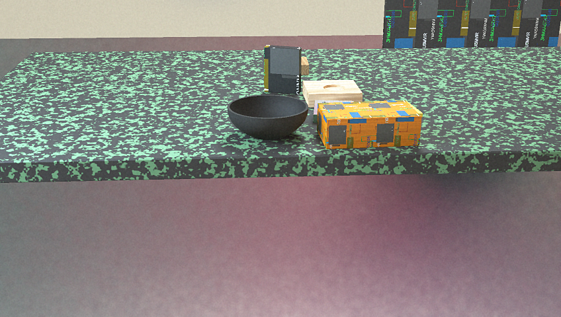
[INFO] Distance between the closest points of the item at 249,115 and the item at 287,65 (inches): 6.0 inches
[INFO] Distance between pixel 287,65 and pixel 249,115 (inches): 7.3 inches
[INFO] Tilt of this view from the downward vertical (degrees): 69°
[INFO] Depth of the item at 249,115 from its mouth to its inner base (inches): 1.4 inches
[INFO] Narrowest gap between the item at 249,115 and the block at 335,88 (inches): 3.6 inches
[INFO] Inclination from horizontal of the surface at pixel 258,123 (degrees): 80°
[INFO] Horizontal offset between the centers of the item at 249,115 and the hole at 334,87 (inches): 7.8 inches
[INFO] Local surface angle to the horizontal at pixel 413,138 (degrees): 90°
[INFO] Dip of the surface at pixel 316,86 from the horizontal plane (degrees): 0°
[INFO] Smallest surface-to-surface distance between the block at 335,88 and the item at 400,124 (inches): 4.4 inches
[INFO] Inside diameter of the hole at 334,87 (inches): 1.4 inches
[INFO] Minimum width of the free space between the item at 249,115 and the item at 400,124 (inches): 0.6 inches
